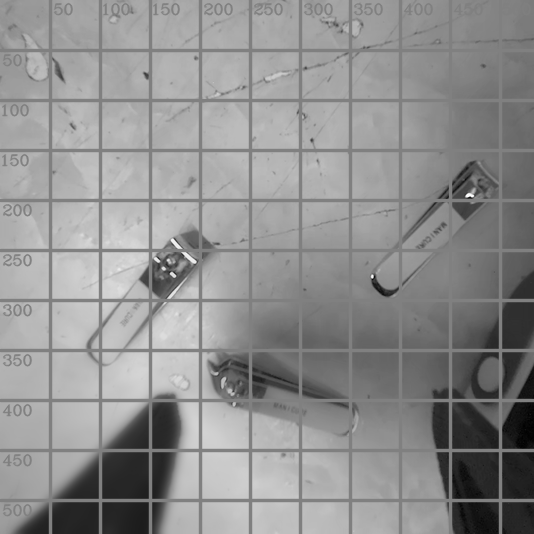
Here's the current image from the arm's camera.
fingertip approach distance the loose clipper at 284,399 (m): 0.028
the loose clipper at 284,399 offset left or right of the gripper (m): left: 0.006
